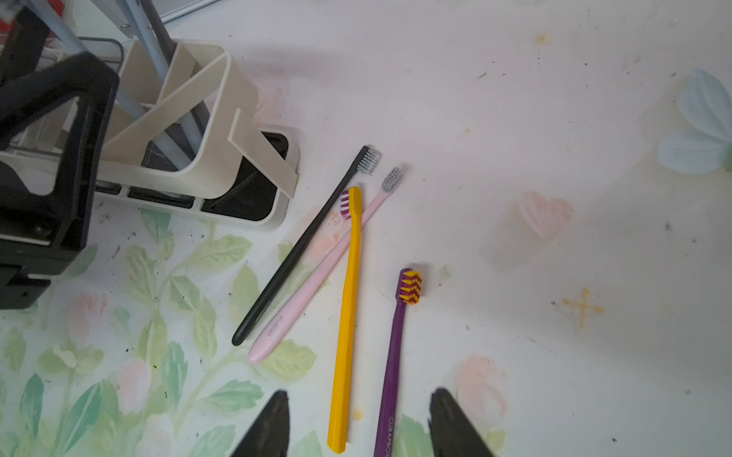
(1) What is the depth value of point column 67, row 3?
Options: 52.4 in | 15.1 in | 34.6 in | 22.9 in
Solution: 15.1 in
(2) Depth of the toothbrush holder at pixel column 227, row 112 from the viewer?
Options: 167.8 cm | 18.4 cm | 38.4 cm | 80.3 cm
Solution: 18.4 cm
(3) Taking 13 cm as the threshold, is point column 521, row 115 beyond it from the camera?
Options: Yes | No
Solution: Yes
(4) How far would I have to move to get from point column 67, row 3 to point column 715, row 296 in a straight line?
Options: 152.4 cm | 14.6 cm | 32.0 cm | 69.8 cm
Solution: 69.8 cm
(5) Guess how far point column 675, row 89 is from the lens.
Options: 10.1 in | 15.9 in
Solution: 10.1 in
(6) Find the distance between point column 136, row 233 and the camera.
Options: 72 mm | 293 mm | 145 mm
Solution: 293 mm
